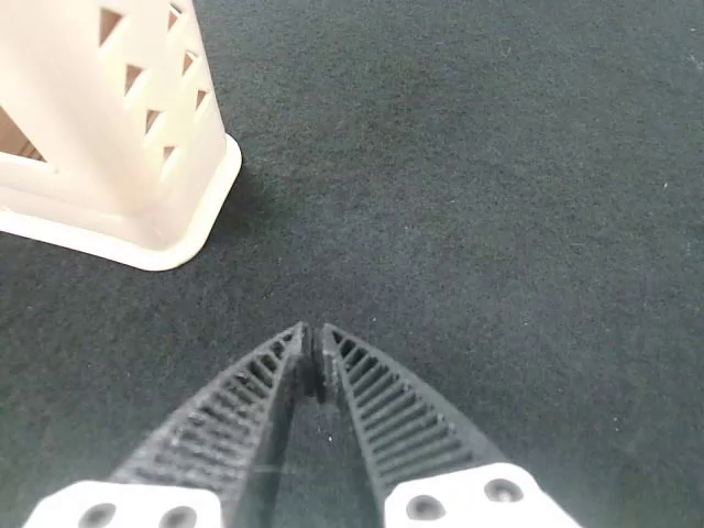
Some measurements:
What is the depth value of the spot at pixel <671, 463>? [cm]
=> 18.4 cm
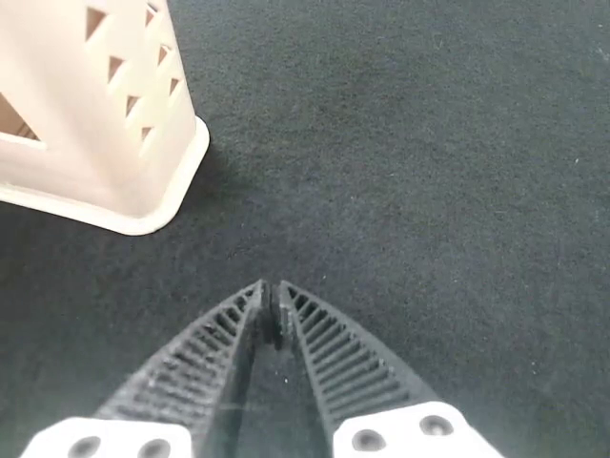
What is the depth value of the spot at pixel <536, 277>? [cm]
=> 20.8 cm
